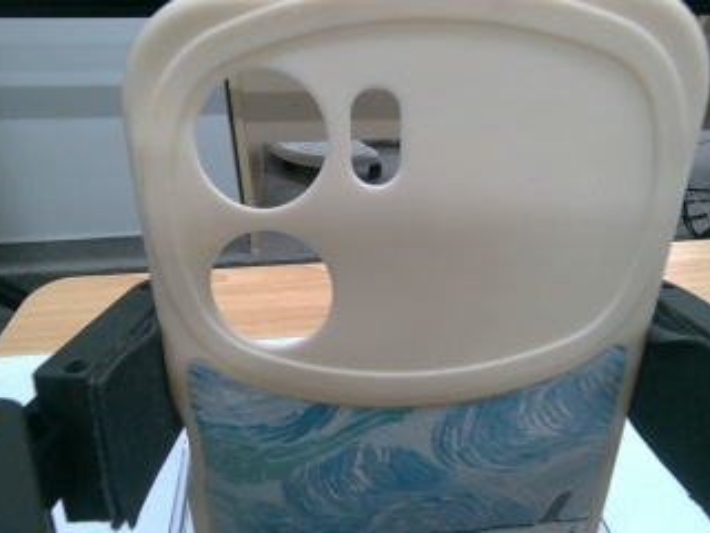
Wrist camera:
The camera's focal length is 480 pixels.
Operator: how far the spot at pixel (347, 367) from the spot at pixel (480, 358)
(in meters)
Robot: The distance is about 0.020 m.
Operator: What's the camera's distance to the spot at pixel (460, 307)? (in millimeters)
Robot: Approximately 69 mm.
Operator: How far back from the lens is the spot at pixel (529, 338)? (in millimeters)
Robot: 70 mm from the camera.
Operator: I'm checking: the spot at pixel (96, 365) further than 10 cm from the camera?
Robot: Nope
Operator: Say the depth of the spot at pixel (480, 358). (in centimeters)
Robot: Roughly 7.1 cm from the viewpoint.
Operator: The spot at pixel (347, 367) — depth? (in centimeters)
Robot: Maybe 7.1 cm.
